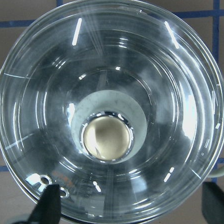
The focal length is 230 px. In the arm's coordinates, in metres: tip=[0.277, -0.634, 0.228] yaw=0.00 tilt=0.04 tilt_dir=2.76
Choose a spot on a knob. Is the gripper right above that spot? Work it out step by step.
Knob: pixel (107, 139)
Going straight down, the gripper lands at: (124, 128)
Offset right in the picture ≈ -0.017 m
Offset up in the picture ≈ 0.029 m (measured in the arm's xy plane; from this camera angle, the point appears below the landing spot)
Picture right, in the arm's axes = (cos(yaw), sin(yaw)) = (cos(0.00), sin(0.00)) = (1.000, 0.000)
Picture up, in the arm's axes = (-sin(yaw), cos(yaw)) = (0.000, 1.000)
Move = offset right × picture right + offset up × picture up = -0.017 × (1.000, 0.000) + 0.029 × (0.000, 1.000) = (-0.017, 0.029) m
New position = tip + move = (0.277, -0.634) + (-0.017, 0.029) = (0.260, -0.605) m
Length of the move = √((-0.017)² + 0.029²) = 0.034 m
Lined up (within 0.02 m)? 0.034 ≥ 0.02, so no
